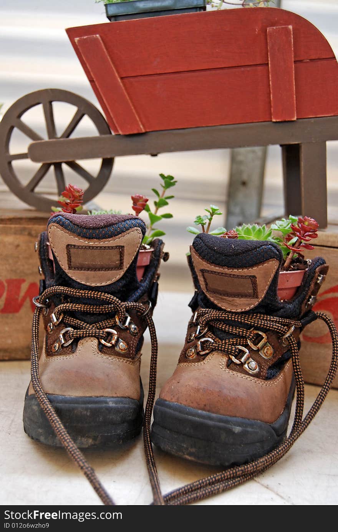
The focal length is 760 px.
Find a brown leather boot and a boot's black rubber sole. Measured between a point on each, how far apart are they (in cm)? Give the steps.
Brown leather boot: at (92, 329), depth ≈ 46.4 cm
Boot's black rubber sole: at (216, 433), depth ≈ 41.9 cm
Gap across the image ≈ 9.1 cm
Depth gap = 46.4 - 41.9 = 4.5 cm
Straight-line distance = √(gap across the image² + depth gap²) = √(9.1² + 4.5²) = 10.2 cm
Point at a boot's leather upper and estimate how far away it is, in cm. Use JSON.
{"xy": [266, 351], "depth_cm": 45.4}
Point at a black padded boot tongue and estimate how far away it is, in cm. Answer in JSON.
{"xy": [96, 251], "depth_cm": 46.2}
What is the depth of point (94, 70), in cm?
56.9
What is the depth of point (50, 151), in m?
0.60
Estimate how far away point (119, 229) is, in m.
0.46
